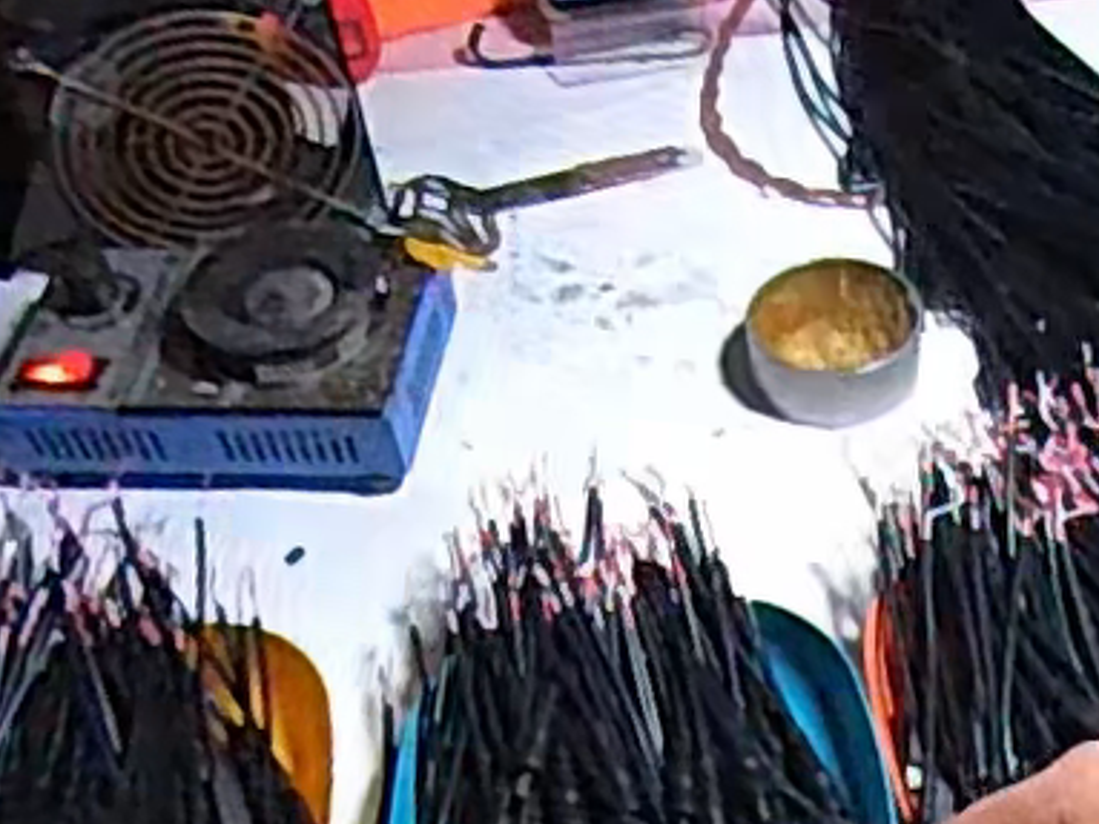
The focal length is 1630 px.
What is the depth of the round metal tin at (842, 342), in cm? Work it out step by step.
Opposite edges: (743, 340), (921, 340)
True size ≈ 6.7 cm
Size in pixels = 921 - 743 = 178 px
Depth = focal length * true size / size in pixels = 1630 * 6.7 / 178 = 61.4 cm
